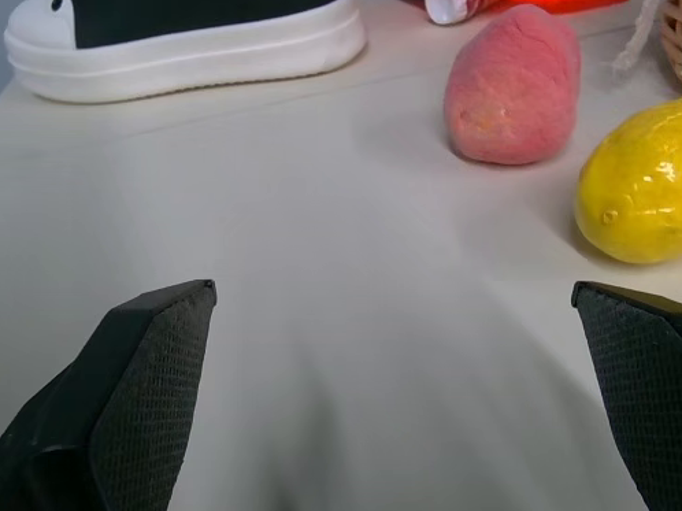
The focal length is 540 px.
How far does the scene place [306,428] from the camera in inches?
6.28

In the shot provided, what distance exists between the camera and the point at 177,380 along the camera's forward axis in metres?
0.084

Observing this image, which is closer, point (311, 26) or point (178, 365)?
point (178, 365)

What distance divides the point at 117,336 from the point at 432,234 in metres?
0.165

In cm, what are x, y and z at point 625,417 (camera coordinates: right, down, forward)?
(4.5, 2.6, 8.5)

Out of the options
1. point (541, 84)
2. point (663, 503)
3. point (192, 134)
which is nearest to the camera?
point (663, 503)

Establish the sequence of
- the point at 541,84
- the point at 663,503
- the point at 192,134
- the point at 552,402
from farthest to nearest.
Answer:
1. the point at 192,134
2. the point at 541,84
3. the point at 552,402
4. the point at 663,503

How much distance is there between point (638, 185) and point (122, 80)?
0.333 metres

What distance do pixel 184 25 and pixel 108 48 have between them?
55 millimetres

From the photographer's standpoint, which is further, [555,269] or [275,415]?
[555,269]

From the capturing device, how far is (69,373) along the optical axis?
0.067m

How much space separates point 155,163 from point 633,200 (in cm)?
24.1

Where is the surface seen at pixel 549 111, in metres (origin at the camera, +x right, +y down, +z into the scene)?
(0.090, -0.062, 0.230)

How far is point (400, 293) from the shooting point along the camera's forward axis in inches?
7.75

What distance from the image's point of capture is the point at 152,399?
2.89 inches

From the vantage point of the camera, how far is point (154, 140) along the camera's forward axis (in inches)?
12.92

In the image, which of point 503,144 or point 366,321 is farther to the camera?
point 503,144

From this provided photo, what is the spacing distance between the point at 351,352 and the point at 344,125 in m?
0.168

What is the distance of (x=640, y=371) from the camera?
8.0 centimetres

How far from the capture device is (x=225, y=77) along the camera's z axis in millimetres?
371

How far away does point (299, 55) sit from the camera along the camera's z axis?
1.185 ft

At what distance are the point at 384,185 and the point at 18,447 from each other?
21.2 centimetres

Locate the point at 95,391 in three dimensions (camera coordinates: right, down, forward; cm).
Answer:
(-2.9, 1.6, 6.3)
